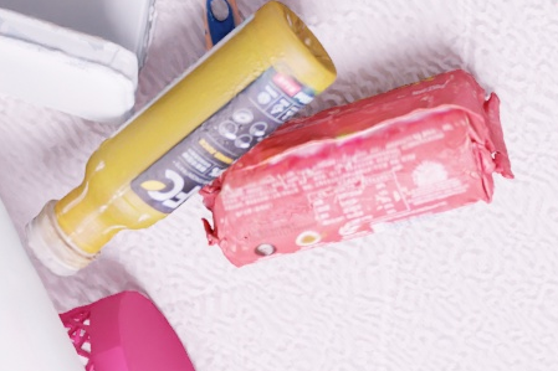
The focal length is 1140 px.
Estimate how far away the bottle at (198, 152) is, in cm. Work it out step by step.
Edges: (37, 259), (312, 31)
Actual span ≈ 18.9 cm
Span in pixels = sqrt((312 - 37)^2 + (259 - 31)^2) = 357 px
Distance = focal length * actual span / span in pixels = 1140 * 18.9 / 357 = 60.4 cm
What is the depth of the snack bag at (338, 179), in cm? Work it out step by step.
Edges: (205, 205), (502, 125)
Actual span ≈ 16.7 cm
Span in pixels = sqrt((502 - 205)^2 + (205 - 125)^2) = 308 px
Distance = focal length * actual span / span in pixels = 1140 * 16.7 / 308 = 61.8 cm
